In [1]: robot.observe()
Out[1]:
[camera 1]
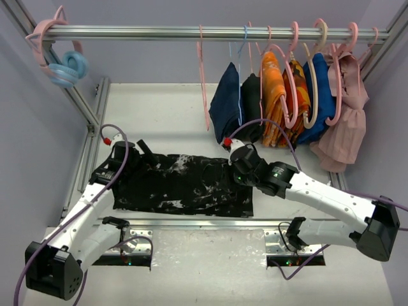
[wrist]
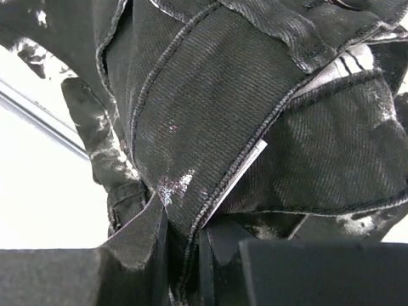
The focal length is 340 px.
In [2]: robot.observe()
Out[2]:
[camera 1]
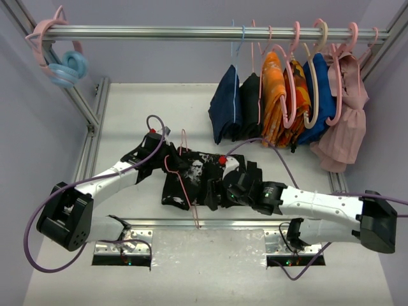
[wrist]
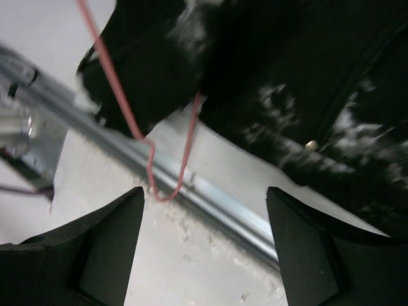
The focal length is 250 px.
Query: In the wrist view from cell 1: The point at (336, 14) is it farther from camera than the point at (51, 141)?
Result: no
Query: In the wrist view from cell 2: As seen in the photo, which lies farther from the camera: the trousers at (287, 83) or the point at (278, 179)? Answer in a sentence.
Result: Of the trousers at (287, 83) and the point at (278, 179), the more remote from the camera is the point at (278, 179).
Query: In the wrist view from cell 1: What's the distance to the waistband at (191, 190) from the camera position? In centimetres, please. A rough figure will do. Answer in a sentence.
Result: From the lens, the waistband at (191, 190) is about 10 cm away.
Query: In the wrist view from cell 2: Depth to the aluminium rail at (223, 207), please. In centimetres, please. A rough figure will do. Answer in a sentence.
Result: The aluminium rail at (223, 207) sits 25 cm from the camera.
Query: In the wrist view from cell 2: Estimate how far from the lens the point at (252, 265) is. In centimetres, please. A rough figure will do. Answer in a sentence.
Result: The distance from the camera to the point at (252, 265) is 24 cm.
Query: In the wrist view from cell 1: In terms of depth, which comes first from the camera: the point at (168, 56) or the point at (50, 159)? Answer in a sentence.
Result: Of the point at (50, 159) and the point at (168, 56), the one nearer the lens is the point at (168, 56).
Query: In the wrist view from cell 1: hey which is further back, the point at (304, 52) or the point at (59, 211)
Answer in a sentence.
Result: For the point at (304, 52) versus the point at (59, 211), the deeper object is the point at (59, 211).
